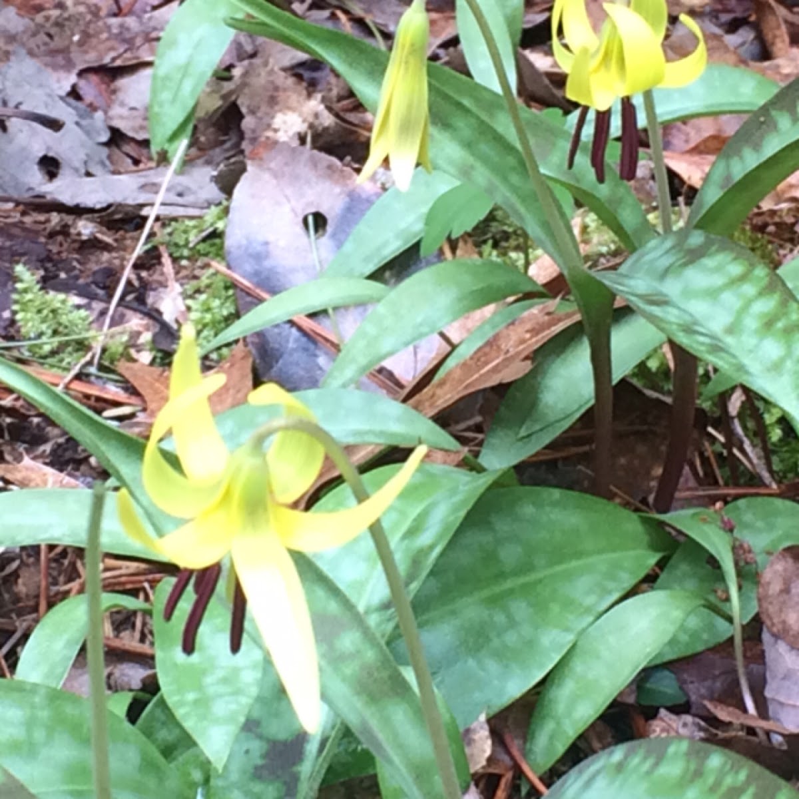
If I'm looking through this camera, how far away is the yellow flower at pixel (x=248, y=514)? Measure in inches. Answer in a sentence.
The estimated depth of the yellow flower at pixel (x=248, y=514) from the camera is 10.0 in.
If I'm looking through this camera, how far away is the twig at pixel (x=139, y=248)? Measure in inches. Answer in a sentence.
The estimated depth of the twig at pixel (x=139, y=248) from the camera is 19.5 in.
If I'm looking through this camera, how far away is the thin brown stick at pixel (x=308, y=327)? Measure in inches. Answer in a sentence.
The estimated depth of the thin brown stick at pixel (x=308, y=327) from the camera is 17.9 in.
